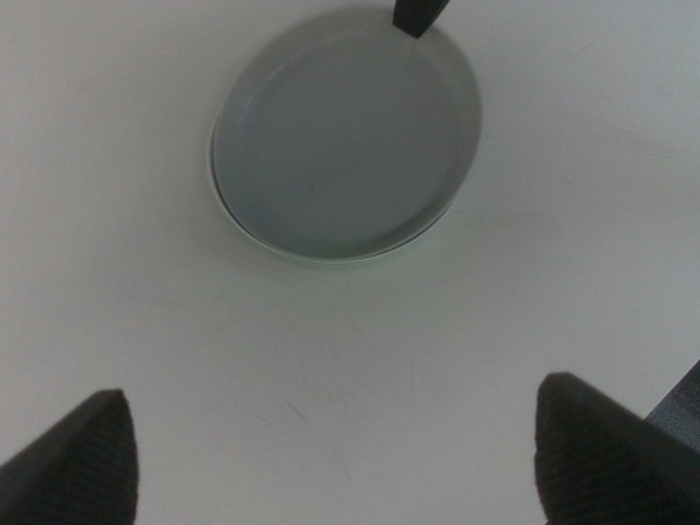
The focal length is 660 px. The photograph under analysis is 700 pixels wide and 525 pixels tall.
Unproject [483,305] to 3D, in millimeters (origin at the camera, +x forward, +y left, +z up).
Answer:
(440, -88, -28)

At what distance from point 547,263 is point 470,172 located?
0.286 feet

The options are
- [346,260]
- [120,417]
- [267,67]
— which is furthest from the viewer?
[267,67]

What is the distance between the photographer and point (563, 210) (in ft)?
1.551

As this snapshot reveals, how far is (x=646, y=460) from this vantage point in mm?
87

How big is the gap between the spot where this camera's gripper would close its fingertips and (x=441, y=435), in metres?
0.296

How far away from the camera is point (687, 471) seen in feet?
0.276

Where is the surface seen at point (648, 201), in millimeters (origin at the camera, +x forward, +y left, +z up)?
(475, -208, 42)

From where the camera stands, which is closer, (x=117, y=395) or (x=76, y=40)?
(x=117, y=395)

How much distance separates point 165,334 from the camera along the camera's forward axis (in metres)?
0.435

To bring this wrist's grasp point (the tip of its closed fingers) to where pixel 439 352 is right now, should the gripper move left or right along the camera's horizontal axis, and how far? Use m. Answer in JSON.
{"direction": "right", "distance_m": 0.059}

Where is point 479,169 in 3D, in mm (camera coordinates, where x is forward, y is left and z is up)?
(490, -94, 68)

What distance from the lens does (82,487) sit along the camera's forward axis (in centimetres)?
9.4

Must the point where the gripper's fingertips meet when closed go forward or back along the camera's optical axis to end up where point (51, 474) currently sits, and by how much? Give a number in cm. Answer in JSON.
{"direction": "back", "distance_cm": 3.4}

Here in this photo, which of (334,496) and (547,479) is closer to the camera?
(547,479)

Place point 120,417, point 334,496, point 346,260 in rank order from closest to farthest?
point 120,417 → point 334,496 → point 346,260

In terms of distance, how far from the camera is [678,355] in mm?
420

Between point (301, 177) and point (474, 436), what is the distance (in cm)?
21.6

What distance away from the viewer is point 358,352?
16.82 inches

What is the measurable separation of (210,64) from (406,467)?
0.360 meters

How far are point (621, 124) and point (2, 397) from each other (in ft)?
1.558

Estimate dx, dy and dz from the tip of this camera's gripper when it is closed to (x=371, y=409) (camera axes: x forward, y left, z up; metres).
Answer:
(0.289, -0.015, -0.059)

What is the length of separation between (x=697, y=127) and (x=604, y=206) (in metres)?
0.104

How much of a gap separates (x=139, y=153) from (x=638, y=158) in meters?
0.372

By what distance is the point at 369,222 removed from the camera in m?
0.462

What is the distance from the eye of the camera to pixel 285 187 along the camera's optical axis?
1.570 feet

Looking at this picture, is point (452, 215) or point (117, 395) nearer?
point (117, 395)
